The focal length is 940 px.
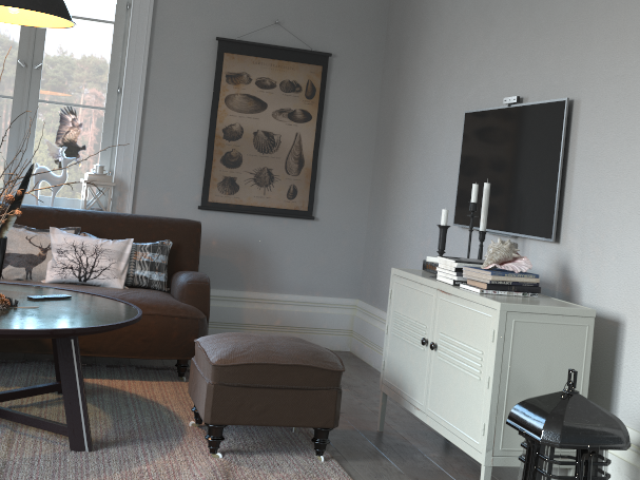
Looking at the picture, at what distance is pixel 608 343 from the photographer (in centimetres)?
353

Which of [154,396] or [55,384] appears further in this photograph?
[154,396]

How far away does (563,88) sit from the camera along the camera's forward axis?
13.1 ft

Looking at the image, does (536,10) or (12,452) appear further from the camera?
(536,10)

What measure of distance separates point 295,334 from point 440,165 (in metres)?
1.74

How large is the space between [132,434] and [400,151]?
275 centimetres

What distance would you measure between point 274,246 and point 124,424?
2.46 metres

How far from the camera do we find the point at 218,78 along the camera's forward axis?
6084 millimetres

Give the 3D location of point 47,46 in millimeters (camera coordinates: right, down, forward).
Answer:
(-1724, -1223, 5882)

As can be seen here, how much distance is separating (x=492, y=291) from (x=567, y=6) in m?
1.35

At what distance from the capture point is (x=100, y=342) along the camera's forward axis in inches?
187

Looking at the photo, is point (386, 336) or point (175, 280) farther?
point (175, 280)

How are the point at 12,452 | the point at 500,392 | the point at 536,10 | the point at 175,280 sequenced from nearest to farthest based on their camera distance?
the point at 500,392 → the point at 12,452 → the point at 536,10 → the point at 175,280

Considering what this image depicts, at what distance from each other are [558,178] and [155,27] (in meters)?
3.15

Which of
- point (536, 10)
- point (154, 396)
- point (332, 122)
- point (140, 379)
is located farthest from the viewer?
point (332, 122)

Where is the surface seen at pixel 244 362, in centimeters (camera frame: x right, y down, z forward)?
(-29, 47, 364)

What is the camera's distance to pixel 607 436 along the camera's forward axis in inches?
113

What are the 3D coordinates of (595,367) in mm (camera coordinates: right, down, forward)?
(1054, 487, 3609)

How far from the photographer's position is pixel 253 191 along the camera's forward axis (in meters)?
6.22

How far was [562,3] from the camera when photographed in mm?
4043

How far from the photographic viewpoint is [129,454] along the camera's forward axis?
3630 mm

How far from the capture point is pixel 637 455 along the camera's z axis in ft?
10.8

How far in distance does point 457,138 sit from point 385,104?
4.32ft
